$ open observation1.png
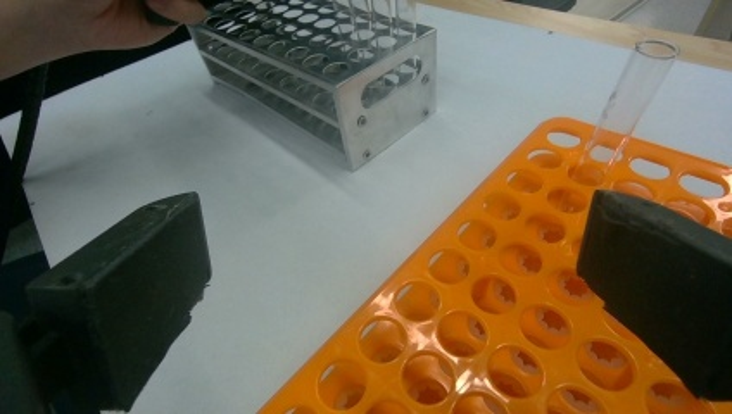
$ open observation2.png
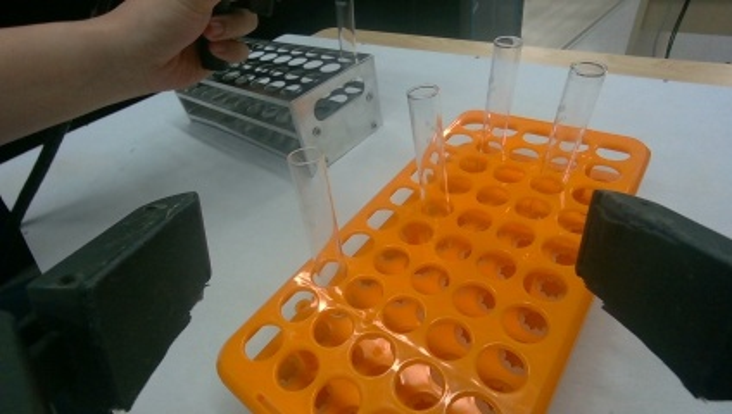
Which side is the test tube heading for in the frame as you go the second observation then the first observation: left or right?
Right.

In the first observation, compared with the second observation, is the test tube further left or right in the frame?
Right.

